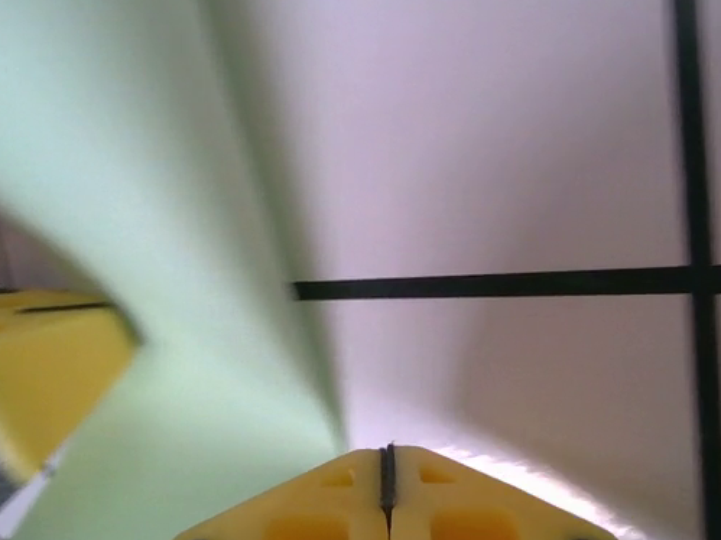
Who's farther from the camera here, pixel <126, 322> or pixel <515, 169>? Answer in a sentence. Answer: Pixel <126, 322> is the more distant one.
How far does pixel <542, 97> lie from the point of view of this shot (cm)? Answer in a sentence. Answer: The depth is 8.6 centimeters.
Where along the depth axis is pixel <643, 55>, counting from the camera (cm)? Tell me briefly. Answer: Somewhere near 7.7 centimeters.
